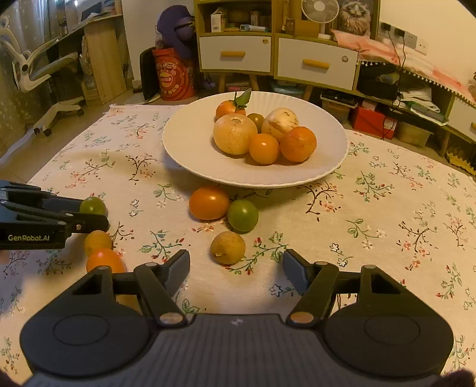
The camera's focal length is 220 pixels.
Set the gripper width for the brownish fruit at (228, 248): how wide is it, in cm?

2.6

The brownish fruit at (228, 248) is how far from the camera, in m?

0.157

